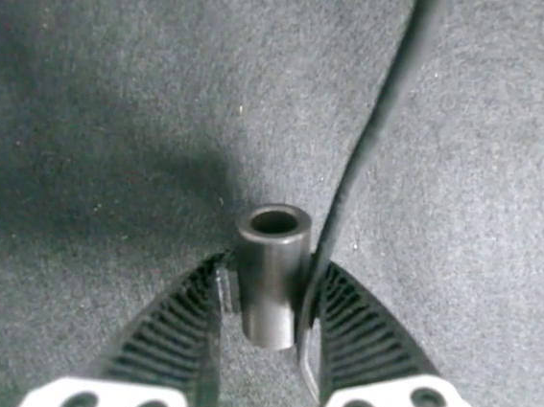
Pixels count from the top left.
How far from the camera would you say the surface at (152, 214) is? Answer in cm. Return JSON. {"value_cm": 15.7}
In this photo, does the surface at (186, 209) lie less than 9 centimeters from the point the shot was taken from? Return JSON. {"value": false}
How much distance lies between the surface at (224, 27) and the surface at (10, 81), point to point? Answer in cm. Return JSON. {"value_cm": 7.4}
